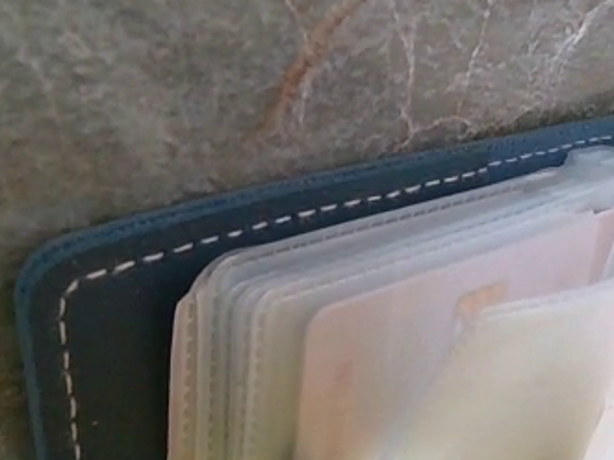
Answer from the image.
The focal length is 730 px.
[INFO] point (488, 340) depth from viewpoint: 10.1 cm
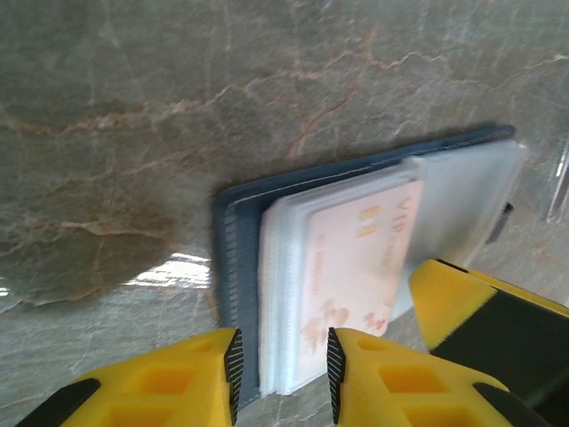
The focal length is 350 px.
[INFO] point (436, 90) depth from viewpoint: 13.2 cm
